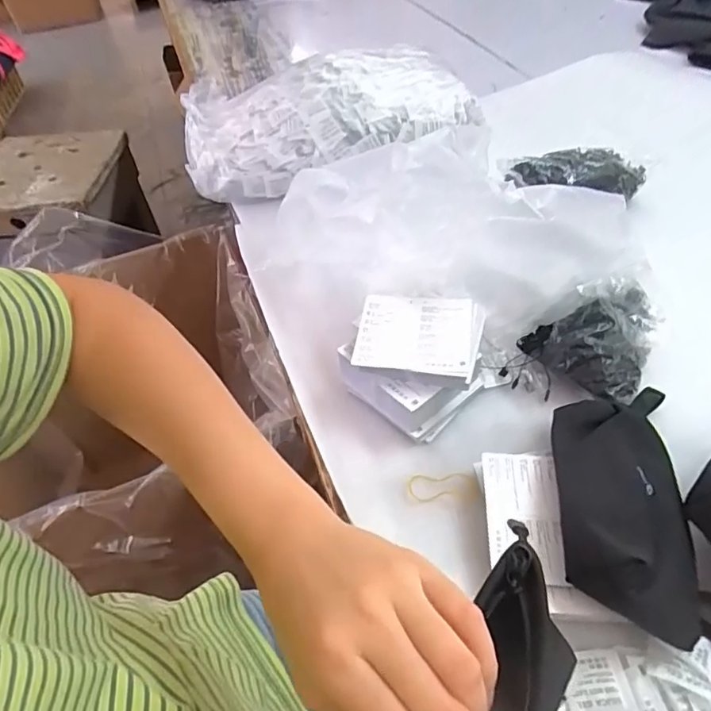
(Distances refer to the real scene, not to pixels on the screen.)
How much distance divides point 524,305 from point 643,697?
34.2 centimetres

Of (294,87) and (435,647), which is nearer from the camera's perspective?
(435,647)

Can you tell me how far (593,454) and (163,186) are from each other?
234.7 centimetres

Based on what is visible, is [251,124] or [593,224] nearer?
[593,224]

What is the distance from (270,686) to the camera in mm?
378

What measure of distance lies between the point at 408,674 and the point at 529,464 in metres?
0.258

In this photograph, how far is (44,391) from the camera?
294 mm

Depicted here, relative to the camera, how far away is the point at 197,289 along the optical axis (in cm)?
101.2

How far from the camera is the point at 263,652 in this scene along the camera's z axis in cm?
40.1

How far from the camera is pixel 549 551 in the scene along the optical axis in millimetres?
374

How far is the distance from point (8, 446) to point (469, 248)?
1.250ft

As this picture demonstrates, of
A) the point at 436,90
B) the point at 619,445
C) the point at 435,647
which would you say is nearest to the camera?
the point at 435,647

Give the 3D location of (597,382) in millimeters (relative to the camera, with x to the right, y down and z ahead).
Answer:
(216, 24, 468)

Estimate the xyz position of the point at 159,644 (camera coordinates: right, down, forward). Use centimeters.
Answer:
(-12.3, 18.2, 33.0)

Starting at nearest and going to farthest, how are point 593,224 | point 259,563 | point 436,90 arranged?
point 259,563, point 593,224, point 436,90

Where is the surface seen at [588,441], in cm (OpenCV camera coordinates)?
(17.9, 6.6, 40.3)

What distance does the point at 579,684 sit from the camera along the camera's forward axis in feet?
1.089

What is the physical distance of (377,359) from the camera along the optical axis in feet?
1.498

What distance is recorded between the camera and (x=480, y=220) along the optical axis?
18.45 inches

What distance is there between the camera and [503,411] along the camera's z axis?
0.486 m

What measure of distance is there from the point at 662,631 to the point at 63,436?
101.6 centimetres

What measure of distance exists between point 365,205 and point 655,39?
85.5 centimetres

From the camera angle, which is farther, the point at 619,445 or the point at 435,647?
the point at 619,445
